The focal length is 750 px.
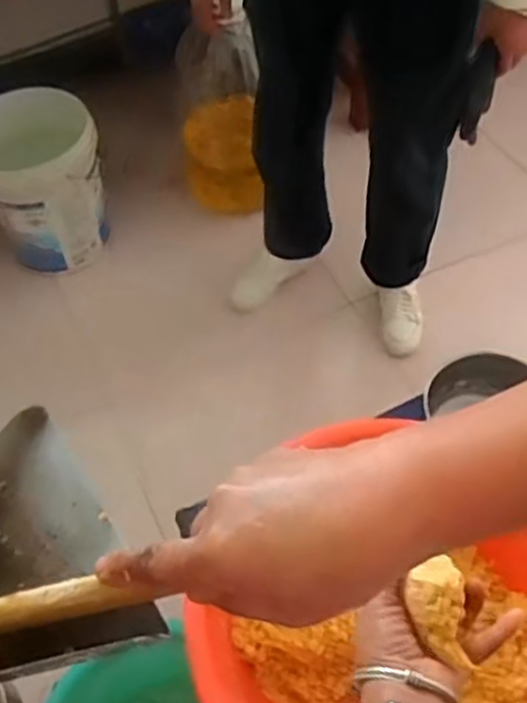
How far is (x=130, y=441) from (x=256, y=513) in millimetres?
1235

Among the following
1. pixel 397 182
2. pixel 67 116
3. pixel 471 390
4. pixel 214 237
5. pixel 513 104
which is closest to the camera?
pixel 471 390

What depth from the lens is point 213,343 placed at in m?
1.711

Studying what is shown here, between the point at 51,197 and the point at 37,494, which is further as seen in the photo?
the point at 51,197

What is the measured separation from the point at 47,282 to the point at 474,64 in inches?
40.92

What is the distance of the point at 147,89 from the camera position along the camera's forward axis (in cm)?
220.1

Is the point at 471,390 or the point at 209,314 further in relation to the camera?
the point at 209,314

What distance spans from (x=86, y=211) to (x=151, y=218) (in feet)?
0.788

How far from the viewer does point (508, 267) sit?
5.627 ft

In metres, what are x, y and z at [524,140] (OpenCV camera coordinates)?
(0.651, -0.524, 1.990)

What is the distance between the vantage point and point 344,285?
1.736 meters

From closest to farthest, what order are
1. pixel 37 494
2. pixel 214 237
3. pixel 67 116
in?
pixel 37 494
pixel 67 116
pixel 214 237

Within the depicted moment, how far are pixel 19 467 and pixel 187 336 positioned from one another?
4.190 ft

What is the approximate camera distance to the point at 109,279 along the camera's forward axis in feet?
5.818

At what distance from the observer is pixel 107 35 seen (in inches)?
86.70

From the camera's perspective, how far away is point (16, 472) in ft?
1.457

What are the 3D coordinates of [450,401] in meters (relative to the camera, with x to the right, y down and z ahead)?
(0.251, 0.070, 1.039)

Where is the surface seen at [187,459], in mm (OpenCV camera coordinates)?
(-155, 220, 1511)

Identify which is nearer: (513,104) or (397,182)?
(397,182)

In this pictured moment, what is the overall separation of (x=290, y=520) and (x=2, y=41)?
7.169 ft

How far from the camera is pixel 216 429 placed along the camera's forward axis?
5.140 feet

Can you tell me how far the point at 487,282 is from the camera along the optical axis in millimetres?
1673

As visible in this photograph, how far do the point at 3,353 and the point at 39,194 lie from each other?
0.352 metres
